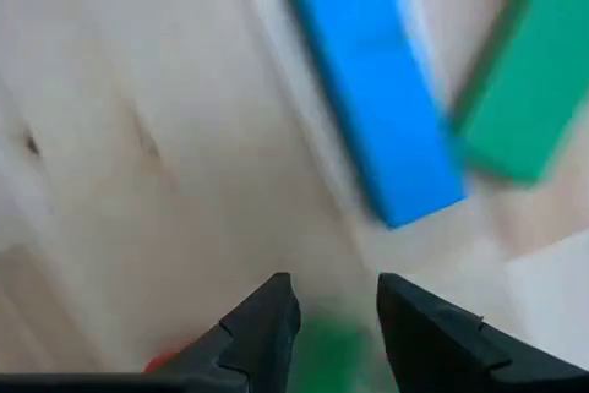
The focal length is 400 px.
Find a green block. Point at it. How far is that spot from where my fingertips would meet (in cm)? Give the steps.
Where the fingertips would meet: at (342, 290), depth: about 10.9 cm
Green block: at (555, 43), depth: about 10.1 cm
Ahead = object depth - fingertip depth = 10.1 - 10.9 = -0.8 cm
Right of the fingertips: about 5.4 cm
Down from the fingertips: about -6.5 cm
Total distance = sqrt(ahead^2 + right^2 + down^2) = sqrt((-0.8)^2 + 5.4^2 + (-6.5)^2) = 8.5 cm
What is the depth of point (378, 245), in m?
0.13
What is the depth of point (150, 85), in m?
0.11
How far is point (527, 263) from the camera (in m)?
0.13
